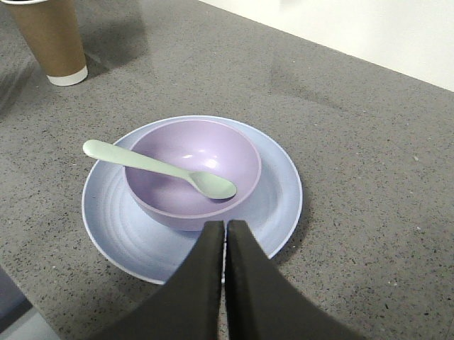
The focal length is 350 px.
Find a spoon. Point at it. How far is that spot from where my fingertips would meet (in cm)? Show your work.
Where the fingertips would meet: pixel (227, 249), depth ≈ 12.0 cm
Spoon: pixel (211, 185), depth ≈ 37.8 cm
Forward = object depth − fingertip depth = 37.8 − 12.0 = 25.8 cm
Right of the fingertips ≈ -1.7 cm
Down from the fingertips ≈ -0.4 cm
Total distance = √(forward² + right² + down²) = √(25.8² + (-1.7)² + (-0.4)²) = 25.9 cm
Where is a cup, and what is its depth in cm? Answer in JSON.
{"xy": [46, 23], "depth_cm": 47.6}
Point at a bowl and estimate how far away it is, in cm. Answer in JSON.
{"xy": [211, 146], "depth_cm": 41.0}
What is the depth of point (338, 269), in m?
0.340
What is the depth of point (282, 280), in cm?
8.2
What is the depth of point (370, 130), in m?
0.489
